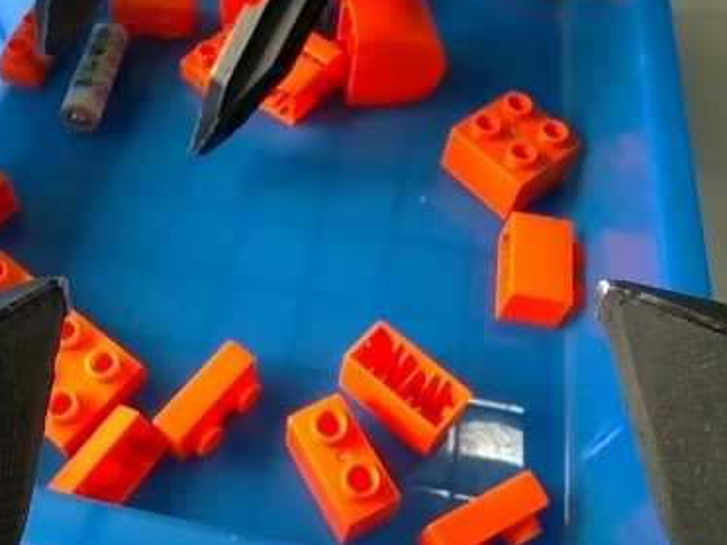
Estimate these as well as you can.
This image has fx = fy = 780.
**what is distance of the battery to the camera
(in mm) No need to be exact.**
250 mm

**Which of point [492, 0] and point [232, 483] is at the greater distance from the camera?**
point [492, 0]

